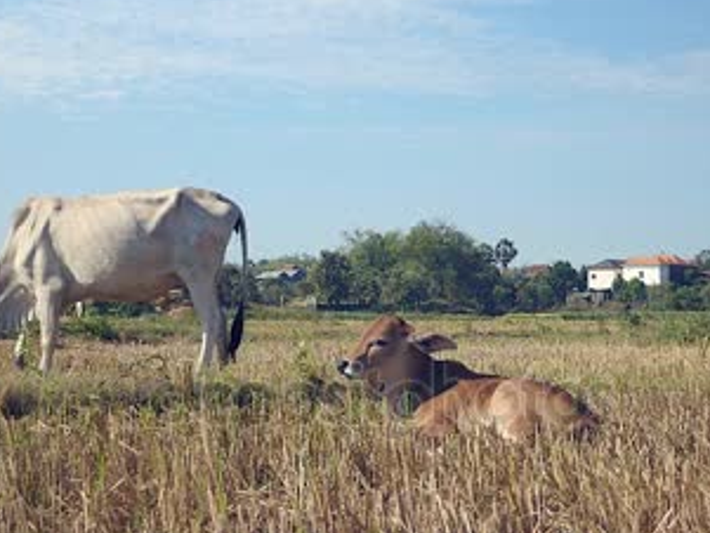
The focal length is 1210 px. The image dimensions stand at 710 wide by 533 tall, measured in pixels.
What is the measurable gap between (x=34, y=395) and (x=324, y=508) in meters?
4.05

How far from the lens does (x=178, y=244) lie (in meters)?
11.2

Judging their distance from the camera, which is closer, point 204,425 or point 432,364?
point 204,425

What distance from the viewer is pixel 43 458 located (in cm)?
517

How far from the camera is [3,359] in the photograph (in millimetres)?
12187

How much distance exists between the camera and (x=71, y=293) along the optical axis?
37.7ft

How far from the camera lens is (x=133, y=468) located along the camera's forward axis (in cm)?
528

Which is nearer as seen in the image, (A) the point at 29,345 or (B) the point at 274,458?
(B) the point at 274,458

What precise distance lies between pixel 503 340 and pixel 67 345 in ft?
24.4

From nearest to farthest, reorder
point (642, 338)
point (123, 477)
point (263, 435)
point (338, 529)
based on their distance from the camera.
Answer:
point (338, 529) < point (123, 477) < point (263, 435) < point (642, 338)

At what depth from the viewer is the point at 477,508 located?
13.9ft

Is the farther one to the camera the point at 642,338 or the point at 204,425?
the point at 642,338

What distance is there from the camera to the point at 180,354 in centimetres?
1364

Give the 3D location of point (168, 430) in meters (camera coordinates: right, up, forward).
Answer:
(-0.88, -0.78, 5.79)

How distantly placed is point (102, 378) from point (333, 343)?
858 cm

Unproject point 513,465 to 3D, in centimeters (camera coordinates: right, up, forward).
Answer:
(60, -76, 463)

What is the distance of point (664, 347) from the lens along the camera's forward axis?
16890mm

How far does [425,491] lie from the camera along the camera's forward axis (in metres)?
4.34

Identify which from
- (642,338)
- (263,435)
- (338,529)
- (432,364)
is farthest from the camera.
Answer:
(642,338)

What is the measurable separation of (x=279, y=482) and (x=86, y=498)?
97 centimetres

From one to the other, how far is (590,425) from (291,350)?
8654mm

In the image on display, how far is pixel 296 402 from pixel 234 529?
373 cm

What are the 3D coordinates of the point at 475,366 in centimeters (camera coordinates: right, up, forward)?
(116, -97, 1170)
